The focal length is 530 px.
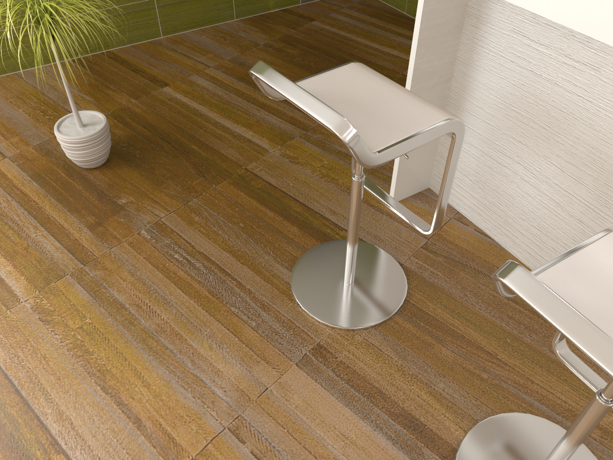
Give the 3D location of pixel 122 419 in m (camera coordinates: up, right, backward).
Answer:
(-0.55, -0.54, -1.55)

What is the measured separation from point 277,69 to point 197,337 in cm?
188

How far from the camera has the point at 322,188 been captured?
231cm

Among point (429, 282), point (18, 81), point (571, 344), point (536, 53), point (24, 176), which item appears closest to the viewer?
point (536, 53)

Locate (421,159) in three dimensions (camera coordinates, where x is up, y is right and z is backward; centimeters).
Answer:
(29, 47, -216)

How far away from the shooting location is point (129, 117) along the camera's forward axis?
8.92 feet

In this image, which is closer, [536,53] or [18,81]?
[536,53]

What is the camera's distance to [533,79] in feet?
5.47

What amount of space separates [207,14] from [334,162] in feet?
5.52

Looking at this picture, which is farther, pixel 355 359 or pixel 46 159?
pixel 46 159

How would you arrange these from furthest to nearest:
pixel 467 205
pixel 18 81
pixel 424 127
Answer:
pixel 18 81
pixel 467 205
pixel 424 127

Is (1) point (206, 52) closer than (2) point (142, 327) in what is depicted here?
No

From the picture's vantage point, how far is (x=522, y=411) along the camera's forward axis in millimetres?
1572

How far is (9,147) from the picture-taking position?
2525 millimetres

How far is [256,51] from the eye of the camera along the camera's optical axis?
327 cm

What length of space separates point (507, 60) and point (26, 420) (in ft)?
6.06

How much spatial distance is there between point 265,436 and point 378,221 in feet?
3.26

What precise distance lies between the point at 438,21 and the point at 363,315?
1.01 meters

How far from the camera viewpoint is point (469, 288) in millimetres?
1913

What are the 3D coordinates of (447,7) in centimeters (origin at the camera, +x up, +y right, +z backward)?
(73, 46, -173)

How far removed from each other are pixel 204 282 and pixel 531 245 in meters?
1.20

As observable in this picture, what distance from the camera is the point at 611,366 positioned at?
723 mm

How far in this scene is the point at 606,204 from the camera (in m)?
1.61
